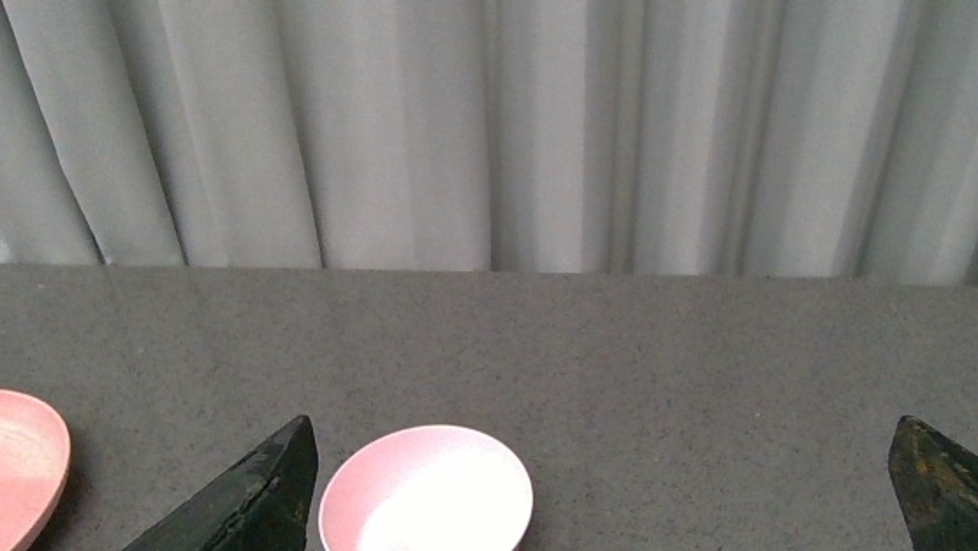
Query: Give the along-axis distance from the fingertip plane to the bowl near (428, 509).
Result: Roughly 237 mm.
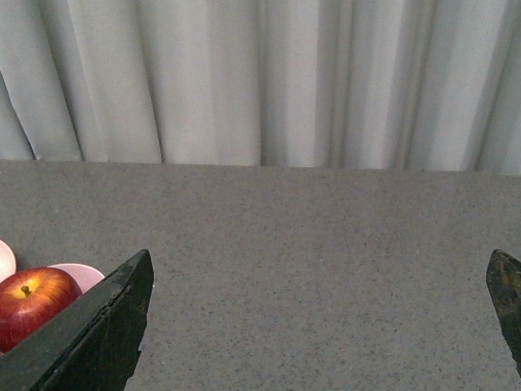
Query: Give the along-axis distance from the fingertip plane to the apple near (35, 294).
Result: Roughly 172 mm.
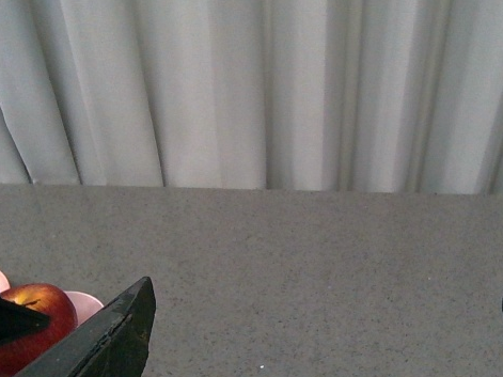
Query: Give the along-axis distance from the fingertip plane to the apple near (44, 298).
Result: Roughly 197 mm.
